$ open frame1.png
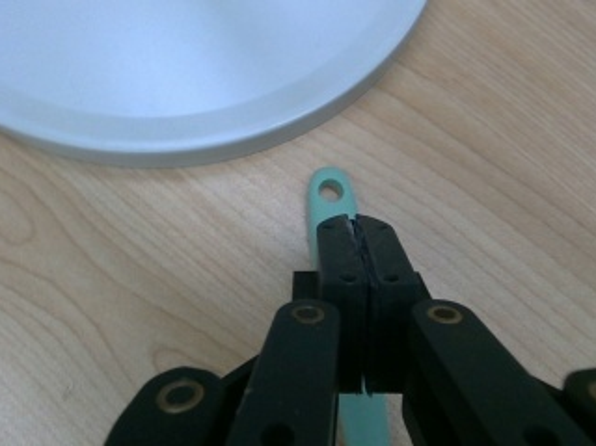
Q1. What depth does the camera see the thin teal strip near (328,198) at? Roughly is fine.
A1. 14 cm

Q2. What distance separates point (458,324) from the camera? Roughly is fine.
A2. 7 cm

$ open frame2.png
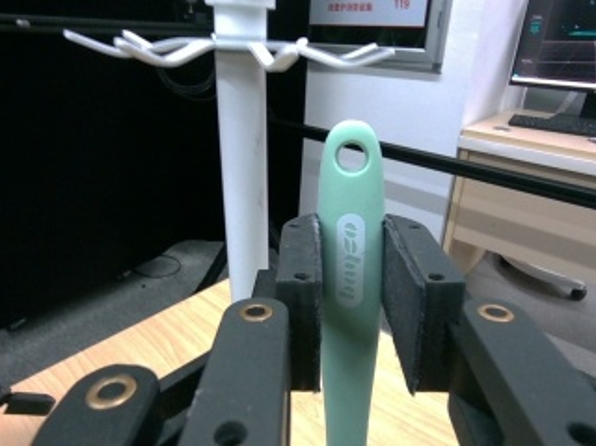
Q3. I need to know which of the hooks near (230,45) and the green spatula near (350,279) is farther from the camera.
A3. the hooks

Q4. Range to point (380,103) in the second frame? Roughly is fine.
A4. 153 cm

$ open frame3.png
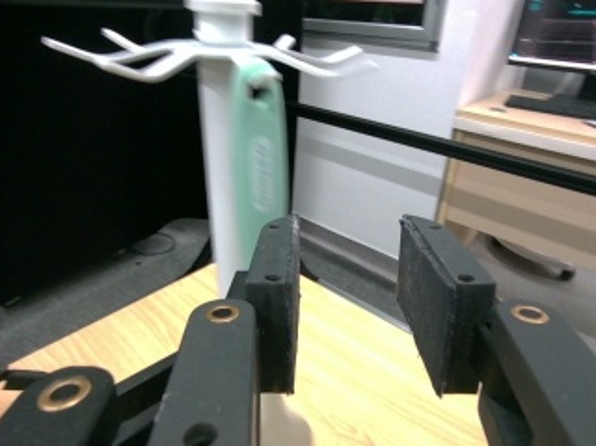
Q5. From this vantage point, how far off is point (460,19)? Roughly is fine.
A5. 124 cm

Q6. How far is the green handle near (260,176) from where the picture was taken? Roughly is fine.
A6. 13 cm

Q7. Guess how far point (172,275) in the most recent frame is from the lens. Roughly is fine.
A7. 169 cm

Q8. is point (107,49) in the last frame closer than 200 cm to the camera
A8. yes

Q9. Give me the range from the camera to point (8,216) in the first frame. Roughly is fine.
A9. 13 cm

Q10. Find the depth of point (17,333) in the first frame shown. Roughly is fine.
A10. 12 cm

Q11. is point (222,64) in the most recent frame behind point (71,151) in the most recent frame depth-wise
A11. no

